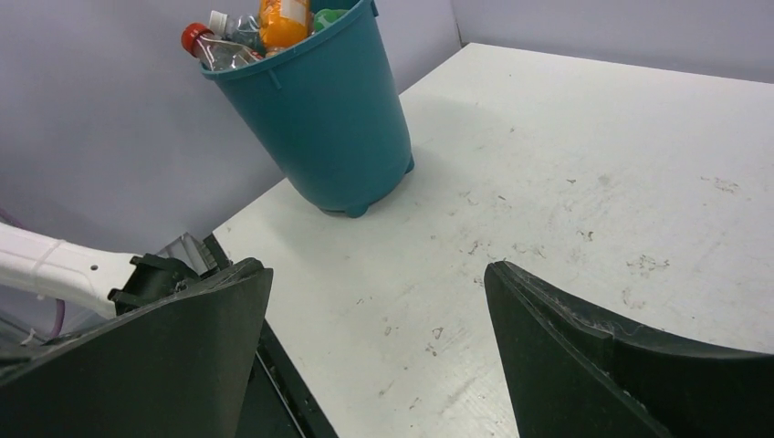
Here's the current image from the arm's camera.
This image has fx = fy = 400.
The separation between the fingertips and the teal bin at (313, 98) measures 14 inches.
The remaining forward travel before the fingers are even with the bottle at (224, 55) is 15 inches.
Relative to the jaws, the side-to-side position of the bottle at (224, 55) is 8 inches to the left.
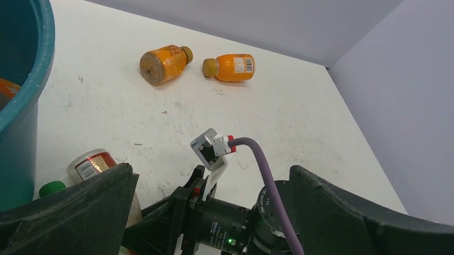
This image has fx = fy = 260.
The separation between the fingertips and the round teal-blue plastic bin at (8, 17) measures 7 inches.
